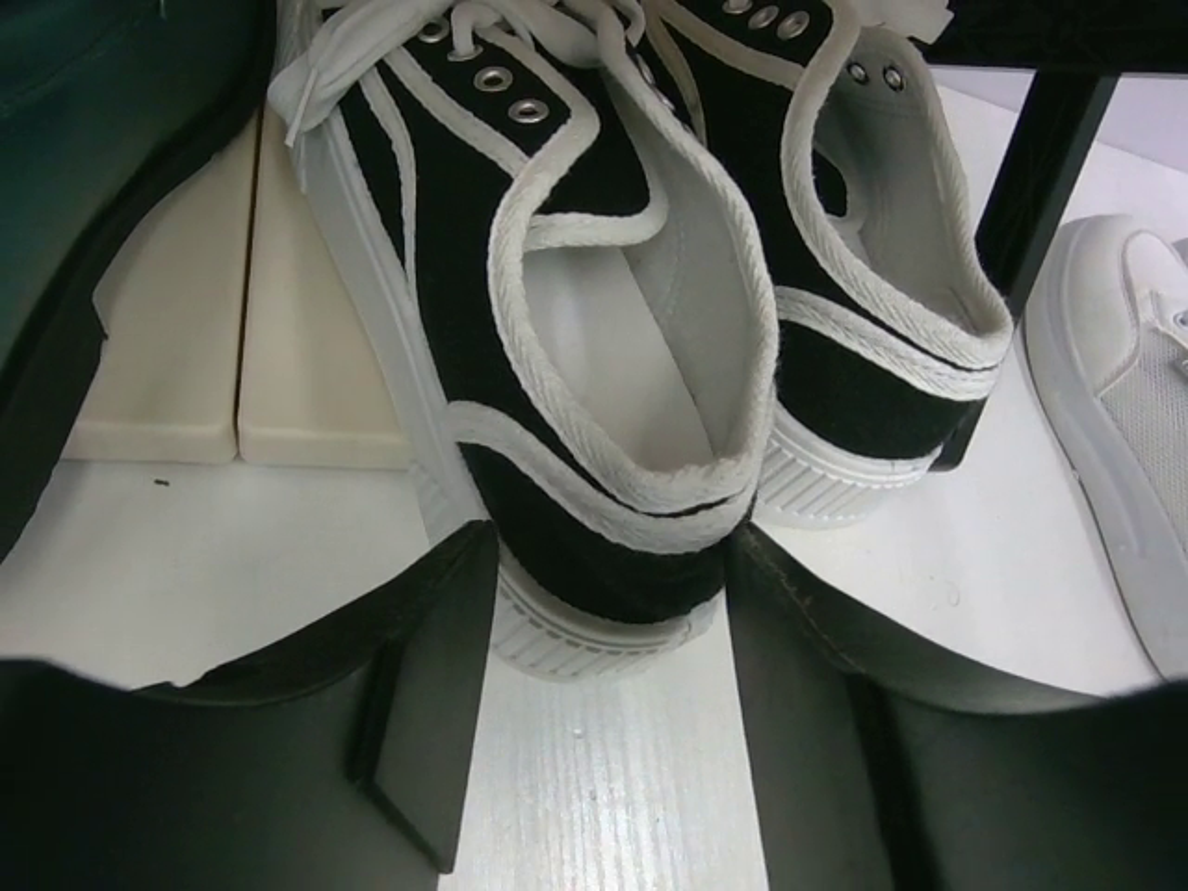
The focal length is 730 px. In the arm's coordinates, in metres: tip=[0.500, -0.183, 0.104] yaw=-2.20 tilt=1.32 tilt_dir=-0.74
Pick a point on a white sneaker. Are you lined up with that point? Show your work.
White sneaker: at (1107, 310)
Spot straight below the gripper: (608, 540)
Offset right in the picture ≈ 0.265 m
Offset up in the picture ≈ 0.154 m
Picture right, in the arm's axes = (cos(yaw), sin(yaw)) = (cos(-2.20), sin(-2.20)) = (-0.589, -0.808)
Picture up, in the arm's axes = (-sin(yaw), cos(yaw)) = (0.808, -0.589)
Move = offset right * picture right + offset up * picture up = 0.265 * (-0.589, -0.808) + 0.154 * (0.808, -0.589) = (-0.032, -0.305) m
Target = tip + move = (0.500, -0.183) + (-0.032, -0.305) = (0.468, -0.488) m
Length of the move = sqrt((-0.032)^2 + (-0.305)^2) = 0.307 m
Lined up (within 0.02 m)? 0.307 >= 0.02, so no
